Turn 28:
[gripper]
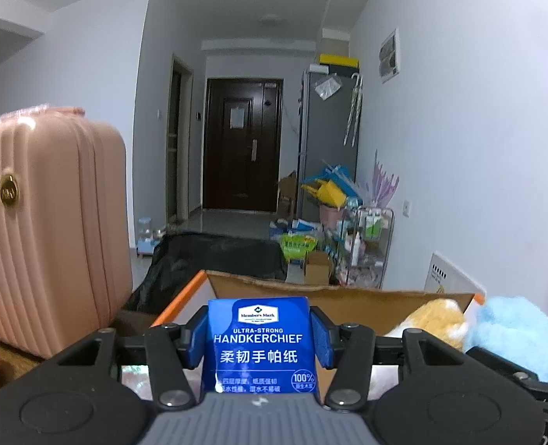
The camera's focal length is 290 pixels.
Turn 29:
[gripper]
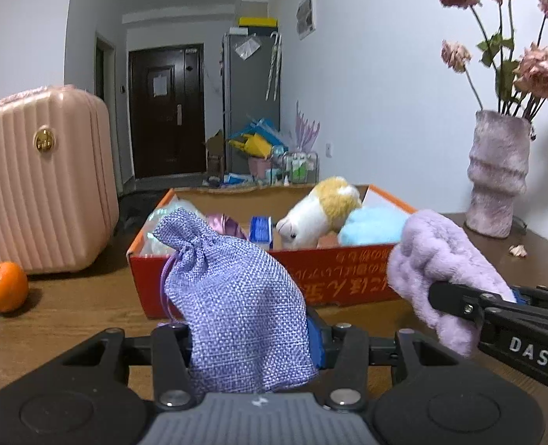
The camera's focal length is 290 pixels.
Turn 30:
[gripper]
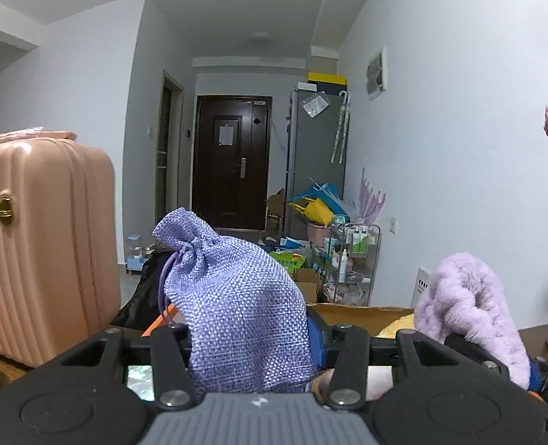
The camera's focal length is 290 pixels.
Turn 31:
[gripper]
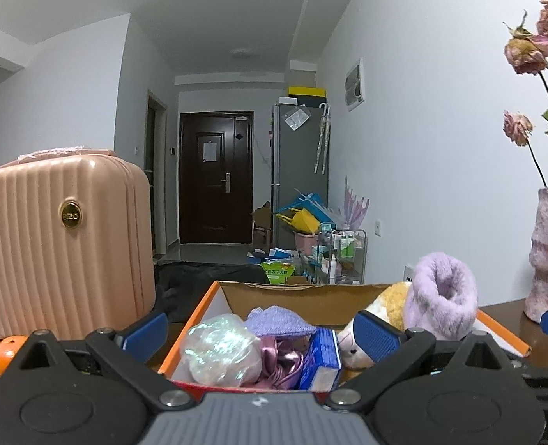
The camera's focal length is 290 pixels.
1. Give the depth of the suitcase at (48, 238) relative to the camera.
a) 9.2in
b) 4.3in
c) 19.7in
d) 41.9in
a
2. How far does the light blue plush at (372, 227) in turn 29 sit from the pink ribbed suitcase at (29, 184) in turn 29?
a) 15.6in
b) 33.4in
a
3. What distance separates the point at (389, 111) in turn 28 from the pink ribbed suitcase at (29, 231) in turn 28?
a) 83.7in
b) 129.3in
a
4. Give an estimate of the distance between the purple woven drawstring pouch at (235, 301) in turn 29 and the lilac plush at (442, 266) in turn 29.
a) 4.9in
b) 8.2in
a
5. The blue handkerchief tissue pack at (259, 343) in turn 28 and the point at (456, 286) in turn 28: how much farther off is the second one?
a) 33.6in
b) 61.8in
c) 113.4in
a
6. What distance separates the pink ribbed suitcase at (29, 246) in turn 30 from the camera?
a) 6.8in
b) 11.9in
a
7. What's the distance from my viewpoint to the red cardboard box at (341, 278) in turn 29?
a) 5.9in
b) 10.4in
b
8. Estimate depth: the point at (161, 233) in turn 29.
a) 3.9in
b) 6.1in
b
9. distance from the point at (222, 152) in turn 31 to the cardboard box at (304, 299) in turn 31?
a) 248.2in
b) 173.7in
b
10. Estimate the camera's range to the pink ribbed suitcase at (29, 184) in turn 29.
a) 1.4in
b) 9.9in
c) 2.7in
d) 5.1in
b
